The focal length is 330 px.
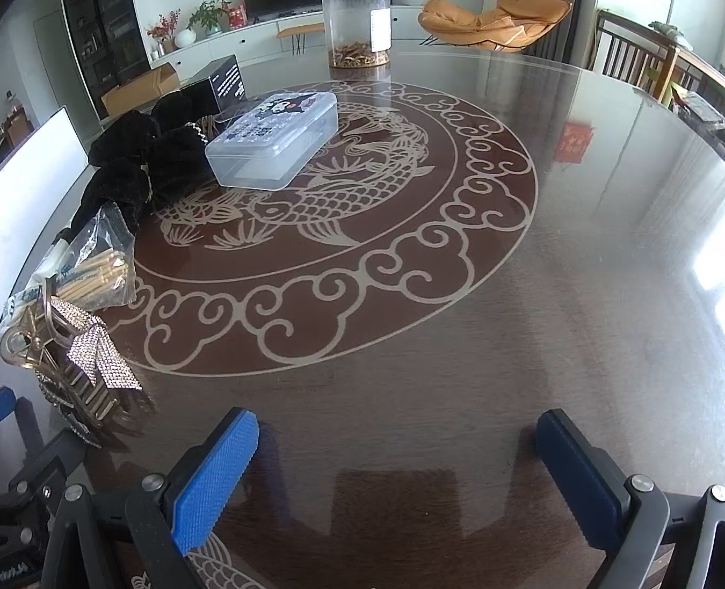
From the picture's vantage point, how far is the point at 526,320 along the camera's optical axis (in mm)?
137

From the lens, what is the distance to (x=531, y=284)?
149mm

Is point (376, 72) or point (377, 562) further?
point (376, 72)

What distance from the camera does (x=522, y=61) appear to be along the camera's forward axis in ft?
1.35

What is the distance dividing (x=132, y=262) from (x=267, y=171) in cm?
10.4

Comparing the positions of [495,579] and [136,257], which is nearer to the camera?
[495,579]

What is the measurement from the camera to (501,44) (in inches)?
53.25

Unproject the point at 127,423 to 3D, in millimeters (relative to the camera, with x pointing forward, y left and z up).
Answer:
(124, 118, -60)

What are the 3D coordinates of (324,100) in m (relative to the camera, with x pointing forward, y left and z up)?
(0.219, 0.032, 0.147)

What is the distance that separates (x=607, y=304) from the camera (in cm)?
13.8

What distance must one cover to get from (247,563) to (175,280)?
151 millimetres

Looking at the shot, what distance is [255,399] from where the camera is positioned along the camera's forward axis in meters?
0.13

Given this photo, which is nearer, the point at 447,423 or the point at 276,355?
the point at 447,423

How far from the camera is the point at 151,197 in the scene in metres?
0.20

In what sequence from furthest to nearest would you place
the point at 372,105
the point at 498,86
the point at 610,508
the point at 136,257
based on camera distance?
1. the point at 498,86
2. the point at 372,105
3. the point at 136,257
4. the point at 610,508

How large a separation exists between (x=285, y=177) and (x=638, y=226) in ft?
0.81

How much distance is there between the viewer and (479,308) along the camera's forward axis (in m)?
0.14

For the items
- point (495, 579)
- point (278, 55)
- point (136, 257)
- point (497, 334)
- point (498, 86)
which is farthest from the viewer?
point (278, 55)

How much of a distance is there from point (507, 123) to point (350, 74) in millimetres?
215

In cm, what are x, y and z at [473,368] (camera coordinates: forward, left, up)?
(12.7, -4.5, -3.0)

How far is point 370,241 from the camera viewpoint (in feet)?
0.57

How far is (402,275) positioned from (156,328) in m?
0.13
